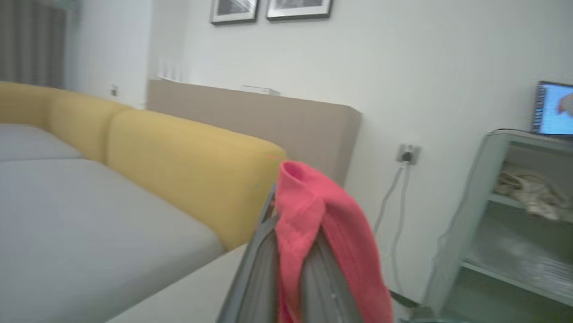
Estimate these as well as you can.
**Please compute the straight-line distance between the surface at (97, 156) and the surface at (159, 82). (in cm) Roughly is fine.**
Around 61 cm.

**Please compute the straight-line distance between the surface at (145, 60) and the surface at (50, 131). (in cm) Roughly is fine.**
Around 105 cm.

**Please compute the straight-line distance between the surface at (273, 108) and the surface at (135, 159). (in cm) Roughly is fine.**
Around 75 cm.

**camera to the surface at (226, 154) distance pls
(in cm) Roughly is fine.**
Somewhere near 83 cm.

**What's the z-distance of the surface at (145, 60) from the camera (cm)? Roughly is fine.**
149 cm.

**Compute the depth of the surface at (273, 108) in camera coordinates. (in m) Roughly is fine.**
1.05 m, roughly.

